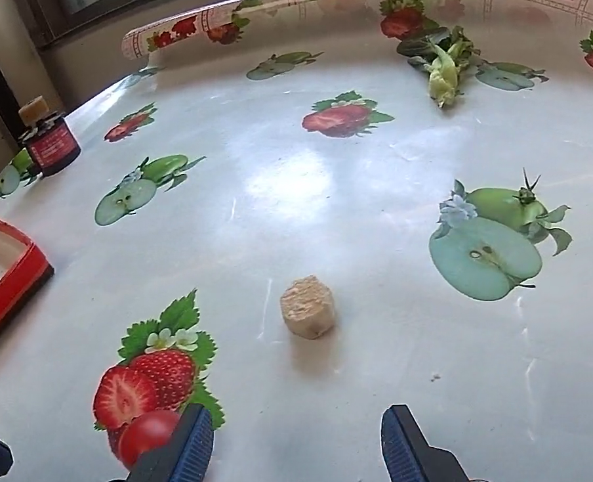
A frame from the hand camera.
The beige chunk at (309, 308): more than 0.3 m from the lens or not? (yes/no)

No

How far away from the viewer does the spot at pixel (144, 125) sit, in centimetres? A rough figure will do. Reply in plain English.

The spot at pixel (144, 125) appears at a camera distance of 43 cm.

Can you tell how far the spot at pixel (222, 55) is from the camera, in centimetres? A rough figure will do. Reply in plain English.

The camera is separated from the spot at pixel (222, 55) by 56 cm.

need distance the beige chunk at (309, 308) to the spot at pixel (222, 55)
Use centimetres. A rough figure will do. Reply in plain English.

The direct distance between the beige chunk at (309, 308) and the spot at pixel (222, 55) works out to 51 cm.

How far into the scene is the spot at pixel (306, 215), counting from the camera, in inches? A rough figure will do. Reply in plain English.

The spot at pixel (306, 215) appears at a camera distance of 9 in.

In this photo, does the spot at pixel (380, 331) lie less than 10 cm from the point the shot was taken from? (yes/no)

No

